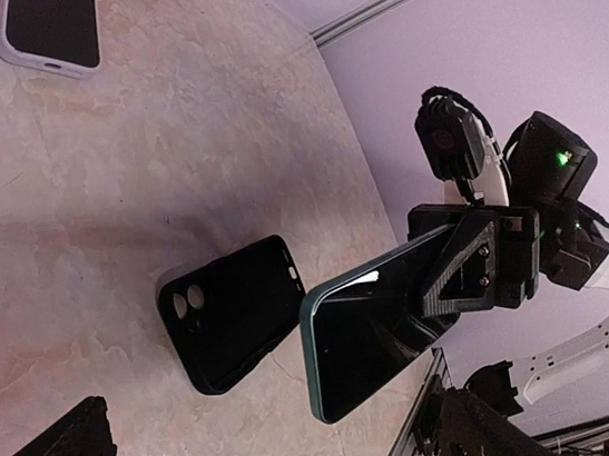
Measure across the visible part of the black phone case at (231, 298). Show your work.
Physical size ≈ 7.6 cm
Edges: (214, 262), (260, 359)
Apparent size = √((260 - 214)² + (359 - 262)²) = 107 px
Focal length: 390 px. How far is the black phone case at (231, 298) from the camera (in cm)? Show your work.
Depth = focal length · physical size / apparent size = 390 · 7.6 / 107 = 27.7 cm
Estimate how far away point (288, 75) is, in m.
0.551
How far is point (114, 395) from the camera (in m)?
0.174
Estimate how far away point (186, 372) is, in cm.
21.8
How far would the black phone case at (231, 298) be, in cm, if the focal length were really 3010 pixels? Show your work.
Depth = focal length · physical size / apparent size = 3010 · 7.6 / 107 = 213.8 cm
